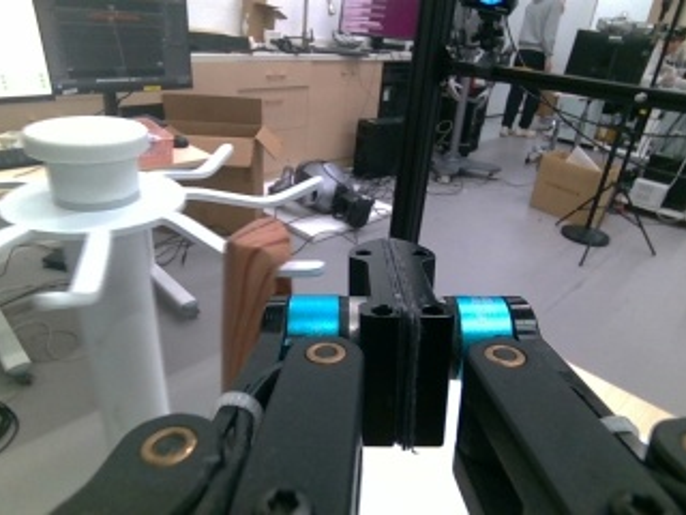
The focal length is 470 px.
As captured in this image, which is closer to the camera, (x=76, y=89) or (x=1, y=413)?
(x=1, y=413)

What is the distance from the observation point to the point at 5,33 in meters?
1.310

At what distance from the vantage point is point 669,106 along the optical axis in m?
0.981

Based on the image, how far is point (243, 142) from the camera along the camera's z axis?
2.172m

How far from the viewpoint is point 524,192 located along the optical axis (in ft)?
11.200

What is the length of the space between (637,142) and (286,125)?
8.238ft

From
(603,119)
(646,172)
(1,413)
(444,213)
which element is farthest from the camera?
(603,119)

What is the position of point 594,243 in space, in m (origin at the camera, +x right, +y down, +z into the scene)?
(1.448, -0.079, 2.658)

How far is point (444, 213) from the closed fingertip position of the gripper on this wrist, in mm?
2906

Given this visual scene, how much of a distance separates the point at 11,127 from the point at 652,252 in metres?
3.170

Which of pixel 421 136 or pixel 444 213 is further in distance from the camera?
pixel 444 213

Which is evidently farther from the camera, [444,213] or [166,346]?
[444,213]

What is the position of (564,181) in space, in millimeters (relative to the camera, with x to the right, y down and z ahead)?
(1402, -480, 2922)

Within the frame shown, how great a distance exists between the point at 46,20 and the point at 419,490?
63.56 inches

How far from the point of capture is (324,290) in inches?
79.48

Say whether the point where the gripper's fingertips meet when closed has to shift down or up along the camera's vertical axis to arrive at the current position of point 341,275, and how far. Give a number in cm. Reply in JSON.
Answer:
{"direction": "down", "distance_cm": 7.8}

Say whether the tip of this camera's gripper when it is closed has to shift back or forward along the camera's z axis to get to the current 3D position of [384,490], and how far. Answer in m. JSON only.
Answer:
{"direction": "forward", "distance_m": 0.395}

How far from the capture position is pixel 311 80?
3.004 m

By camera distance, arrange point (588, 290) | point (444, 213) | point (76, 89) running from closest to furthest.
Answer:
point (76, 89) < point (588, 290) < point (444, 213)

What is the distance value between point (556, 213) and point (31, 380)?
2909 millimetres

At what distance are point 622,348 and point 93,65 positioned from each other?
2182mm

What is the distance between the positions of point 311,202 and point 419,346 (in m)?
2.583

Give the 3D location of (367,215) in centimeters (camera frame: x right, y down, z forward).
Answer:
(13.6, -23.0, 256.2)

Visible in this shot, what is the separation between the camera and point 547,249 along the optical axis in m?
2.575

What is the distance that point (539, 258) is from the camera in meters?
2.478

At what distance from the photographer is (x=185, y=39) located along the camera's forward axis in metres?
1.693

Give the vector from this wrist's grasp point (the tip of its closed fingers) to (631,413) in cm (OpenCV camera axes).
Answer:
(40.1, 21.6, 54.6)
